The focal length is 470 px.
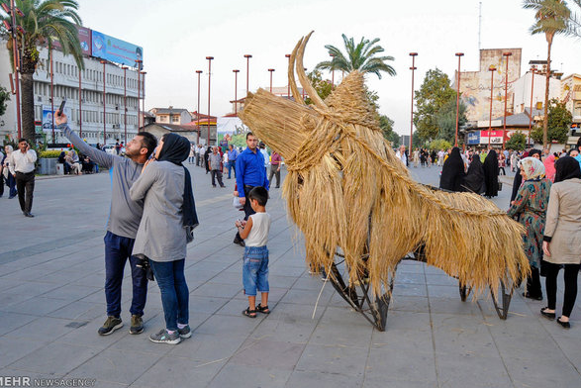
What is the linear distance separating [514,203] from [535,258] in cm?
62

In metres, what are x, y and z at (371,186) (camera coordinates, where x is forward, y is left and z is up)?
(3.78, -0.65, 0.06)

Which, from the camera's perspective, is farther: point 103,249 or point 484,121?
point 484,121

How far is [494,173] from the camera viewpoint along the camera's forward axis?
13888mm

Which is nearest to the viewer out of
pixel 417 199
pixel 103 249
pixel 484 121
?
pixel 417 199

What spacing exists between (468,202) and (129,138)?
75321 mm

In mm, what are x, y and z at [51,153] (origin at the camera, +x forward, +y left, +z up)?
(24777, 12491, 2101)

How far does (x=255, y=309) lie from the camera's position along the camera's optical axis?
4.58 m

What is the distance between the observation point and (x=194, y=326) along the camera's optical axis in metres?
4.32

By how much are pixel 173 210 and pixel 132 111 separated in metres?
76.1

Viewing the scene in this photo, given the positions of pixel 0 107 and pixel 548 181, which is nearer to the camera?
pixel 548 181

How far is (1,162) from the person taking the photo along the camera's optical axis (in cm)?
1363

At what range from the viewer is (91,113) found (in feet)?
212

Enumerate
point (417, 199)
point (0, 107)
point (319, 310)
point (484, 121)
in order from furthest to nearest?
point (484, 121), point (0, 107), point (319, 310), point (417, 199)

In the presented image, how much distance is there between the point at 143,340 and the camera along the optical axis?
3.95 metres

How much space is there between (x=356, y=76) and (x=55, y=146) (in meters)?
31.7

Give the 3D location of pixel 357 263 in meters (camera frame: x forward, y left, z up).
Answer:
(3.99, -0.57, -0.59)

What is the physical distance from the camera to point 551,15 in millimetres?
21700

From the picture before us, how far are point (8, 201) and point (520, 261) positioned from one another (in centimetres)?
1335

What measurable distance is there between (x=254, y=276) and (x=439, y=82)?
61718 millimetres

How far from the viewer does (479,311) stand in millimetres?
4774

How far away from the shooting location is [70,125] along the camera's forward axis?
4.18 m

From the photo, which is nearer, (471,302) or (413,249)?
(413,249)
